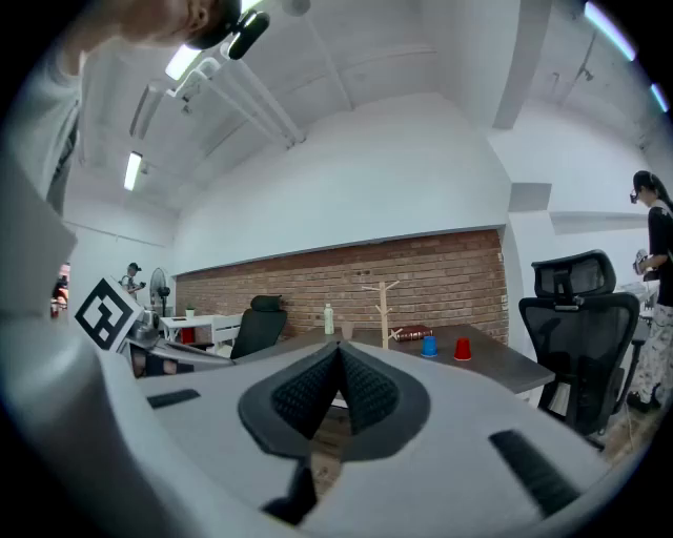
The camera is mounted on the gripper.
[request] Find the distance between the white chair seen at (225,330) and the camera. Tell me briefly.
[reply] Around 122.7 centimetres.
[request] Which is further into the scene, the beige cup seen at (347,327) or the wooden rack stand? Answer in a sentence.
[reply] The beige cup lies farther out.
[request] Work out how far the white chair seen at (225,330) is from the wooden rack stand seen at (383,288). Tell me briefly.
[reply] Estimated: 147.4 centimetres.
